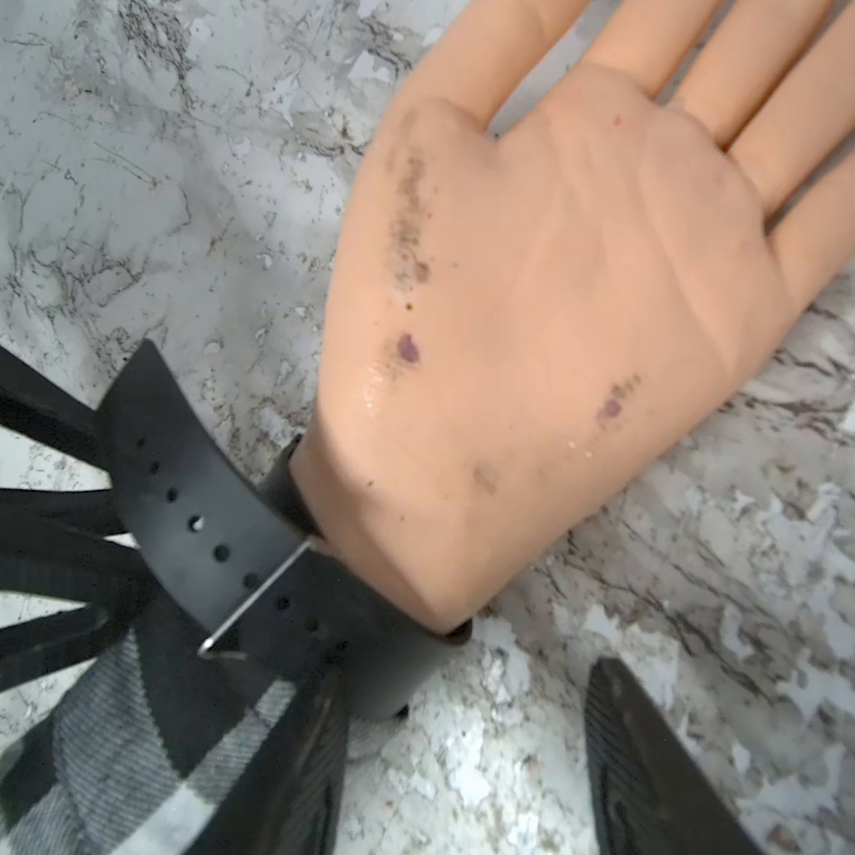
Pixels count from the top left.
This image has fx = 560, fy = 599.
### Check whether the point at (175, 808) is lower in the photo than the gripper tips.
Yes.

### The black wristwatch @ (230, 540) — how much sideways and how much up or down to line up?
Approximately 3.8 centimetres left and 2.3 centimetres up.

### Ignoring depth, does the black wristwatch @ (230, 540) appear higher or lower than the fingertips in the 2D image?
In the 2D image, the black wristwatch @ (230, 540) appears higher than the fingertips.

